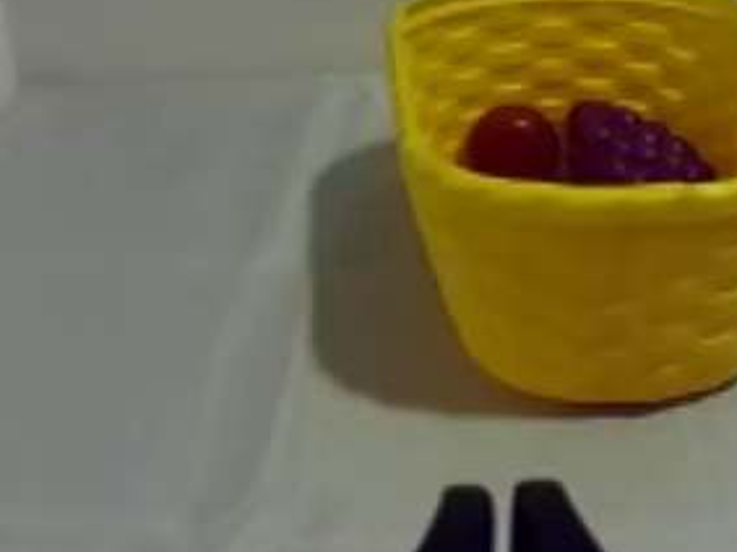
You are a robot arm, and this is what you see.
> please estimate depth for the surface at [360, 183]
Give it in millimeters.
566
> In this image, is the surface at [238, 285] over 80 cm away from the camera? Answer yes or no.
no
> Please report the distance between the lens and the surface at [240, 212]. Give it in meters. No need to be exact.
0.56
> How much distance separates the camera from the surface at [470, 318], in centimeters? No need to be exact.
39
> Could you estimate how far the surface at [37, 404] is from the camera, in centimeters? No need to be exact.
44
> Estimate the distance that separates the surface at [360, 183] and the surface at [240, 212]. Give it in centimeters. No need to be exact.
7
